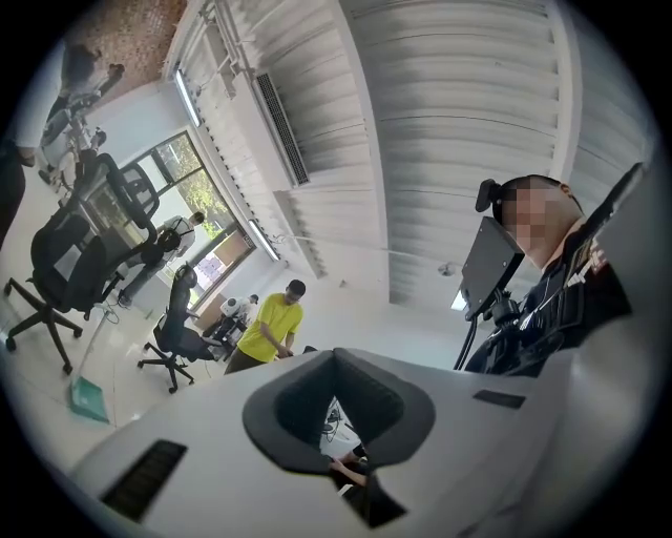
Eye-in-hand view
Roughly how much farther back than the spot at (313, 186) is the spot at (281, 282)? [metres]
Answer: ~3.01m
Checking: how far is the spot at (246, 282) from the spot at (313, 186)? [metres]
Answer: ~4.52m
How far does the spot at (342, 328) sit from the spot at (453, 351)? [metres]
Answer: ~2.88m
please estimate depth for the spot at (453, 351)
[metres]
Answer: ~3.06m
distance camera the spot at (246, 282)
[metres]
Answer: ~5.54m
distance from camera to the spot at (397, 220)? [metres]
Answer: ~2.60m
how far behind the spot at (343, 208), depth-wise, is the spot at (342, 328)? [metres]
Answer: ~1.17m
